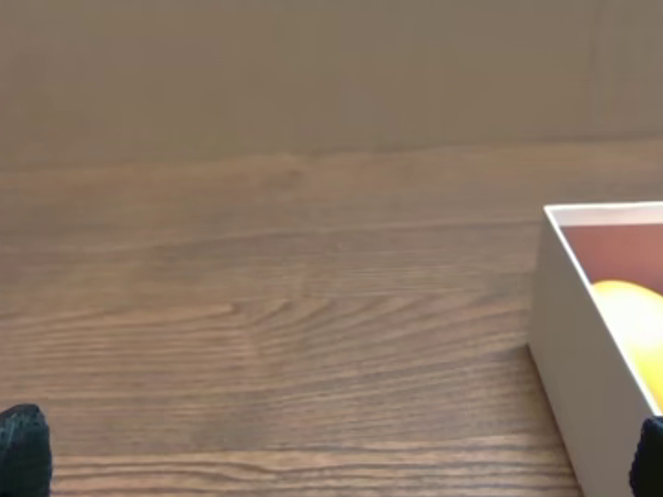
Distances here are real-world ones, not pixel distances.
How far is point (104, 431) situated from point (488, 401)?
0.204 metres

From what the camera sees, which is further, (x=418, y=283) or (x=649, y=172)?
(x=649, y=172)

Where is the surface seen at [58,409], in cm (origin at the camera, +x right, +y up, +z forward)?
(-15.1, -8.9, 33.8)

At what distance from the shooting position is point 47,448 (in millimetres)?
98

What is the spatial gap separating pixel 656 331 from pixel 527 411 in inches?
3.11

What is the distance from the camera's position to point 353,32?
0.550m

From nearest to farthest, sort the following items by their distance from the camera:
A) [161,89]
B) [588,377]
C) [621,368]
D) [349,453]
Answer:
[621,368]
[588,377]
[349,453]
[161,89]

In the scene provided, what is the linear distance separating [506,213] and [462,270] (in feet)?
0.296

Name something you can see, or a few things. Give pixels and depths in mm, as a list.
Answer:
- brown cardboard wall [305, 17]: 543 mm

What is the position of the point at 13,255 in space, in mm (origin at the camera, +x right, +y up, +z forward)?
(-253, -6, 482)

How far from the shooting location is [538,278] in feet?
1.070

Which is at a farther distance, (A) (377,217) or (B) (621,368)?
(A) (377,217)

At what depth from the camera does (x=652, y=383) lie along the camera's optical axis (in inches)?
9.71

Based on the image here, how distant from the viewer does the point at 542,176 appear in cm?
53.4

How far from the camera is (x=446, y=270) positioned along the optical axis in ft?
1.394

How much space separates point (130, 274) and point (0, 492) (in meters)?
0.380

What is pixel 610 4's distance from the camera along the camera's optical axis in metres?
0.533

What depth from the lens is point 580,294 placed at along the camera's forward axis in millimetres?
260
